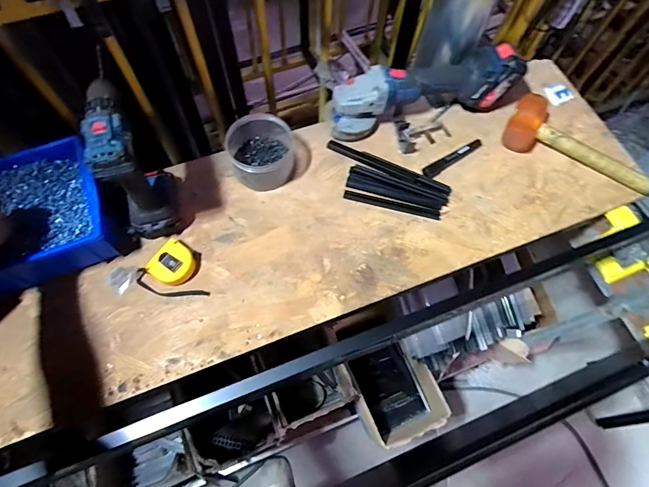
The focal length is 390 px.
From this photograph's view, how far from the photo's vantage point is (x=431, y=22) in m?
0.773

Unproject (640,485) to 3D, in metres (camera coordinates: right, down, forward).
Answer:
(1.142, 0.873, 1.419)

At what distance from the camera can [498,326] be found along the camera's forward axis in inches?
42.26

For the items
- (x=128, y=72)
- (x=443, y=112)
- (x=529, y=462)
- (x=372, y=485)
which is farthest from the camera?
(x=529, y=462)

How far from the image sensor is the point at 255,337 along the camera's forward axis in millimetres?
620

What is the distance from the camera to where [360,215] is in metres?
0.706

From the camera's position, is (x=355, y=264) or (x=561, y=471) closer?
(x=355, y=264)

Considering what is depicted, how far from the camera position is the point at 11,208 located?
26.05 inches

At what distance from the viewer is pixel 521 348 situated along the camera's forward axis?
1.159 metres

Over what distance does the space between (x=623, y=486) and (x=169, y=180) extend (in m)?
1.848

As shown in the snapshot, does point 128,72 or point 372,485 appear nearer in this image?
point 372,485

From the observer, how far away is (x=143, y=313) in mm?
629

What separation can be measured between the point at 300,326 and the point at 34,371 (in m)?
0.415

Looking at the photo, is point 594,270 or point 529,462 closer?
point 594,270

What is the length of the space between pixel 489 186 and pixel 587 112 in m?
0.306

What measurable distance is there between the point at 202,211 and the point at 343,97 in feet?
1.093

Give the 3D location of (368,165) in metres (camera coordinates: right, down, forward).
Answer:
(0.083, -0.149, 0.748)

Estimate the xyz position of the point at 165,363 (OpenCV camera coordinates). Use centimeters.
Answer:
(-24.4, 18.4, 60.2)

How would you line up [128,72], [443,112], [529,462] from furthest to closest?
[529,462], [443,112], [128,72]

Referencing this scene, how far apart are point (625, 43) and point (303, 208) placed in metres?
1.602

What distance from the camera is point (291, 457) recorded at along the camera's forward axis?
1.360 metres

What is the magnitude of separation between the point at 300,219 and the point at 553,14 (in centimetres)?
89.5

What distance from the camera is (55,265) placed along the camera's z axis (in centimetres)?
63.9
